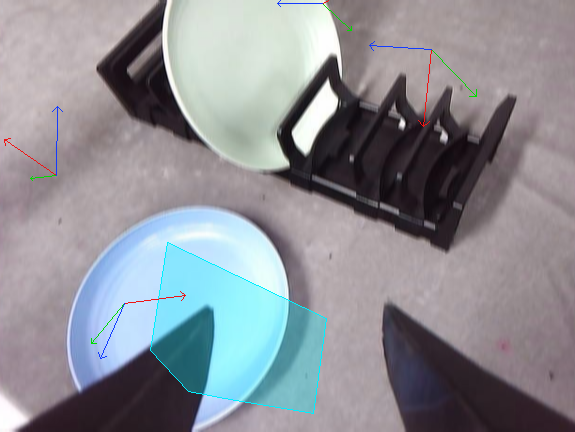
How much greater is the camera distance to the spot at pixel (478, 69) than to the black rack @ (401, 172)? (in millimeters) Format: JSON {"estimate_mm": 132}
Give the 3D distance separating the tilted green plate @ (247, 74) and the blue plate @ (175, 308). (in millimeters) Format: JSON {"estimate_mm": 230}
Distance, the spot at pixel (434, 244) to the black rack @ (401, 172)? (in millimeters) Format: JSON {"estimate_mm": 83}
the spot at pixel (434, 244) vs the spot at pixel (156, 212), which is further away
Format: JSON {"estimate": "spot at pixel (156, 212)"}
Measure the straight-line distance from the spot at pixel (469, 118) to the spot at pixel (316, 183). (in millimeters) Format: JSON {"estimate_mm": 177}
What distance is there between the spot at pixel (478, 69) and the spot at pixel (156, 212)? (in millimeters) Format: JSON {"estimate_mm": 385}
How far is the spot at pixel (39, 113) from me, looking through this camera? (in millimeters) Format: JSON {"estimate_mm": 560}
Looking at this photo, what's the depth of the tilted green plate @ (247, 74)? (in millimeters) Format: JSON {"estimate_mm": 405}
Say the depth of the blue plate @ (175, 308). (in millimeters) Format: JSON {"estimate_mm": 392}
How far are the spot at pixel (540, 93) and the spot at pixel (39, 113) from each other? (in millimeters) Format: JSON {"estimate_mm": 597}
